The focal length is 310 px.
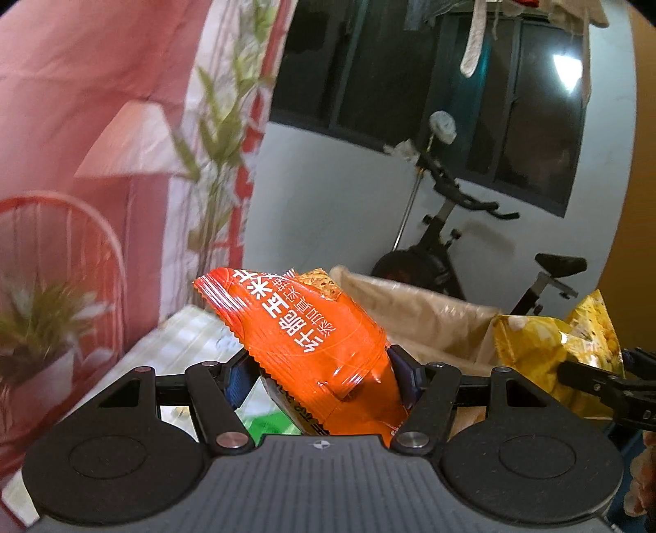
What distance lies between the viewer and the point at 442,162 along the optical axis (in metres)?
1.69

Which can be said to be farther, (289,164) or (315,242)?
(315,242)

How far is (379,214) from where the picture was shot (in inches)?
64.60

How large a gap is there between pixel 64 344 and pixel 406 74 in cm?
200.5

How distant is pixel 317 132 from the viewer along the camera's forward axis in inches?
49.33

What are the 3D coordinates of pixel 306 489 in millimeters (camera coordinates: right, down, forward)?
(-3, 39, 46)

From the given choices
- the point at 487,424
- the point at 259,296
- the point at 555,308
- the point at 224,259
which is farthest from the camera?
the point at 555,308

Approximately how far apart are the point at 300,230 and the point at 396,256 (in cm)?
52.6

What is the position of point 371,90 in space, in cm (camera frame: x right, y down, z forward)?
(26.8, -102.9, 145.1)

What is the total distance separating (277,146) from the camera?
1131 millimetres

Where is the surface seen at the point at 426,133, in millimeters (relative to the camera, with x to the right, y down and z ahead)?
(647, -902, 1691)

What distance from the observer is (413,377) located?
109 mm

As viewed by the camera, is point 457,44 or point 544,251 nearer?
point 544,251

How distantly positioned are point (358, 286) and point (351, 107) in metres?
1.29

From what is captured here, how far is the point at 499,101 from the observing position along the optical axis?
137.8cm

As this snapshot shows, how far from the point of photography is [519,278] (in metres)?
1.27

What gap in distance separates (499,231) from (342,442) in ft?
5.24

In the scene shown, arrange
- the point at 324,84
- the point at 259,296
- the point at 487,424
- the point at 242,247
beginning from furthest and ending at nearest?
1. the point at 324,84
2. the point at 242,247
3. the point at 259,296
4. the point at 487,424

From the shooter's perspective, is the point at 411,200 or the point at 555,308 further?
the point at 411,200

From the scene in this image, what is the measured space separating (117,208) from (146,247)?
0.371 ft

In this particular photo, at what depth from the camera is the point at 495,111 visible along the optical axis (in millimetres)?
1416

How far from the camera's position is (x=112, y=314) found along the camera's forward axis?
0.44m

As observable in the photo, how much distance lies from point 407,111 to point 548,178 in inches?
36.48
